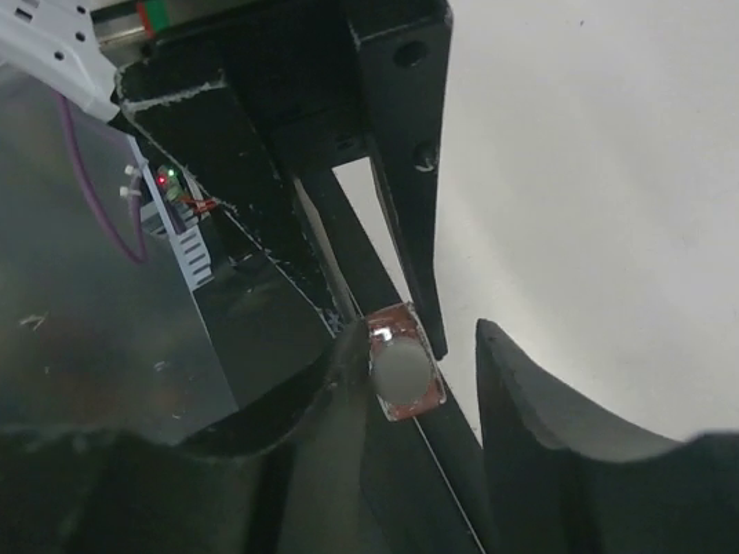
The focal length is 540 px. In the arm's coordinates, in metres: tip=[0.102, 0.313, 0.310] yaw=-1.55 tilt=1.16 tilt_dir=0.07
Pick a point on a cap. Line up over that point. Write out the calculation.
Cap: pixel (400, 370)
Going straight down, the gripper lands at: (430, 341)
Offset right in the picture ≈ -0.009 m
Offset up in the picture ≈ -0.008 m
Picture right, in the arm's axes = (cos(yaw), sin(yaw)) = (cos(-1.55), sin(-1.55)) = (0.021, -1.000)
Picture up, in the arm's axes = (-sin(yaw), cos(yaw)) = (1.000, 0.021)
Move = offset right × picture right + offset up × picture up = -0.009 × (0.021, -1.000) + (-0.008) × (1.000, 0.021) = (-0.008, 0.009) m
New position = tip + move = (0.102, 0.313) + (-0.008, 0.009) = (0.094, 0.322) m
Length of the move = √((-0.008)² + 0.009²) = 0.012 m
Lined up already (within 0.02 m)? 0.012 < 0.02, so yes
